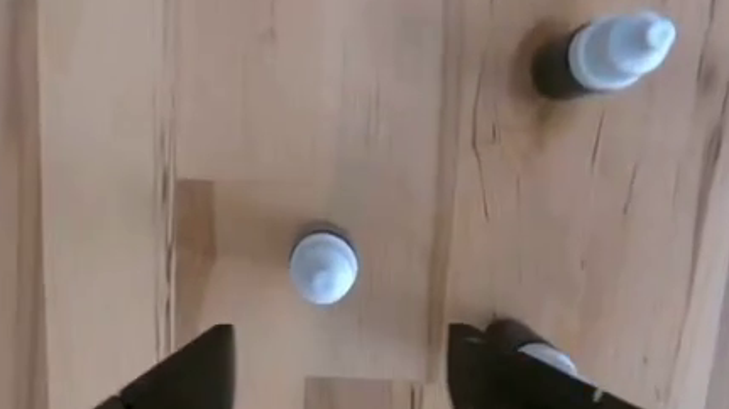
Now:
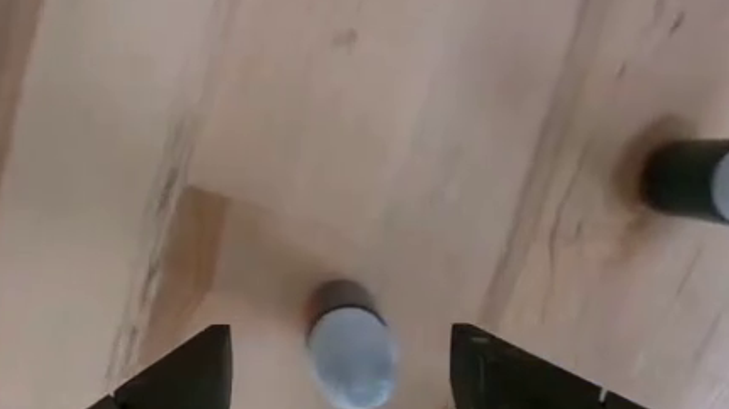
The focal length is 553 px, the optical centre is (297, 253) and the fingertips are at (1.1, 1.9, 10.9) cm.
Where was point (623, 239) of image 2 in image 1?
[533, 130]
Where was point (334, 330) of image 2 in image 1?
[307, 255]
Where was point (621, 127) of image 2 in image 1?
[506, 40]
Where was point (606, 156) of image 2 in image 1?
[500, 67]
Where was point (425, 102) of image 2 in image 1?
[343, 67]
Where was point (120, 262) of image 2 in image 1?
[143, 254]
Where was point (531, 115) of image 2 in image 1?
[432, 53]
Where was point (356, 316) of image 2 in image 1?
[324, 241]
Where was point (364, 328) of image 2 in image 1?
[333, 249]
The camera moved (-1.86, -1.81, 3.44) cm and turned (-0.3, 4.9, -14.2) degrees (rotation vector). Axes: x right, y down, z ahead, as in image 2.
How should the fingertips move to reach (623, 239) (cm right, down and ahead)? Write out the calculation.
Match in image 1: (533, 130)
Lens distortion: small
Corrected for the turn = (533, 130) rotated by (0.3, -4.9, 14.2) degrees = (502, 185)
Shift in x = 502 - 623 = -121 px
Pixels from centre = 502 - 297 = 205 px
Depth = (focal length * move right - pixels from centre * move ahead) / shift = (553 * (-1.86) - 205 * 3.44) / (-121) = (-1028.58 - 705.2) / (-121) = -1733.78 / (-121) = 14.3 cm
Right of the camera = (x - centre x) * depth / focal length = (623 - 297) * 14.3 / 553 = 8.4 cm
Down from the camera = (y - centre y) * depth / focal length = (239 - 253) * 14.3 / 553 = -0.4 cm
From the fingertips = (right, down, depth) - fingertips = (8.4, -0.4, 14.3) - (1.1, 1.9, 10.9) = (7.3, -2.3, 3.4) cm
Would the fingertips close on that exact spot? no
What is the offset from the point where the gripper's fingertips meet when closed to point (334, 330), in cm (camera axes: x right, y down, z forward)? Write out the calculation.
Match in image 1: (307, 255)
Lens distortion: small
Corrected for the turn = (307, 255) rotated by (0.3, -4.9, 14.2) degrees = (260, 249)
Shift in y = 249 - 330 = -81 px
Pixels from centre = 249 - 253 = -4 px
Depth = (focal length * move down - pixels from centre * move ahead) / shift = (553 * (-1.81) - (-4) * 3.44) / (-81) = (-1000.93 - (-13.76)) / (-81) = -987.17 / (-81) = 12.2 cm
Right of the camera = (x - centre x) * depth / focal length = (334 - 297) * 12.2 / 553 = 0.8 cm
Down from the camera = (y - centre y) * depth / focal length = (330 - 253) * 12.2 / 553 = 1.7 cm
From the fingertips = (right, down, depth) - fingertips = (0.8, 1.7, 12.2) - (1.1, 1.9, 10.9) = (-0.3, -0.2, 1.3) cm
Would the fingertips close on that exact spot? maybe
